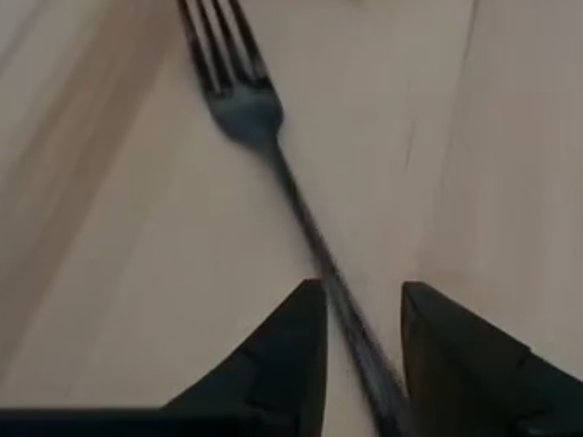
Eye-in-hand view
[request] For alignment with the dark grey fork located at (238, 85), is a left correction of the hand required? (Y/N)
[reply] Y
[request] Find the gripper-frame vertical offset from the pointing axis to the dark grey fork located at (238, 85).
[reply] 3.0 cm up
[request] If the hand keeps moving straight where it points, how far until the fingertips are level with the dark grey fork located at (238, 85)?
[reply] 11.0 cm
